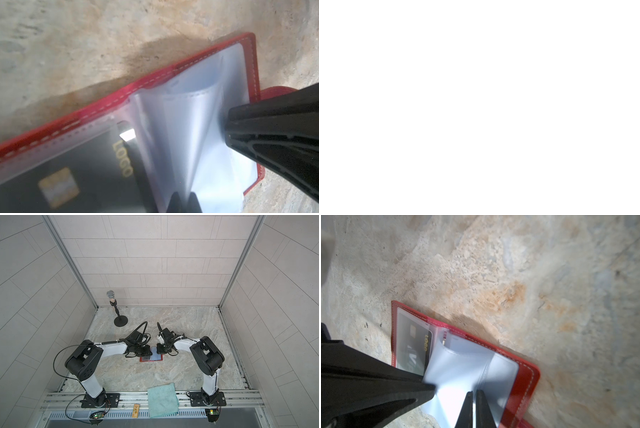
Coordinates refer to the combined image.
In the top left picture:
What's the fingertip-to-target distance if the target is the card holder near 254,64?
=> 3.3 in
